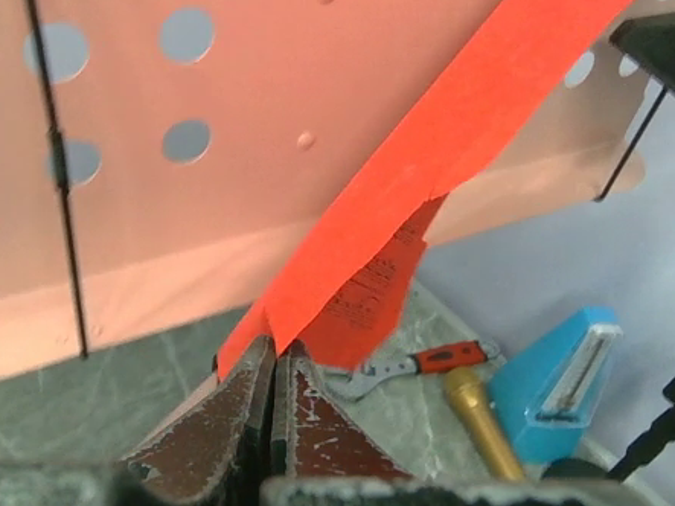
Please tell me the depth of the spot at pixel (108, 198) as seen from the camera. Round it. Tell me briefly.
The depth of the spot at pixel (108, 198) is 10 in.
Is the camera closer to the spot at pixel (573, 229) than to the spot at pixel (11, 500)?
no
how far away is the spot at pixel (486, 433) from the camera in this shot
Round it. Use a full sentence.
The camera is separated from the spot at pixel (486, 433) by 30 in.
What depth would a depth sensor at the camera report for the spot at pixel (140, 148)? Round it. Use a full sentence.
Looking through the camera, the spot at pixel (140, 148) is about 9 in away.
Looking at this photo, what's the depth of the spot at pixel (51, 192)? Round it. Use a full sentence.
The photo places the spot at pixel (51, 192) at a depth of 9 in.
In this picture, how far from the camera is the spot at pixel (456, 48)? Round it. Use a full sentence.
The spot at pixel (456, 48) has a depth from the camera of 11 in.
